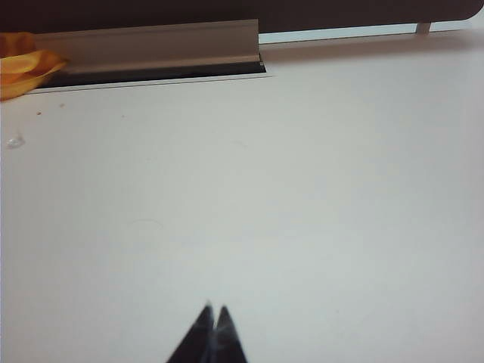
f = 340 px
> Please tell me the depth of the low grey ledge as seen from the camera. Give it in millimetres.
Looks like 573 millimeters.
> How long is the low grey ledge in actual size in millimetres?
Roughly 320 millimeters at its longest.
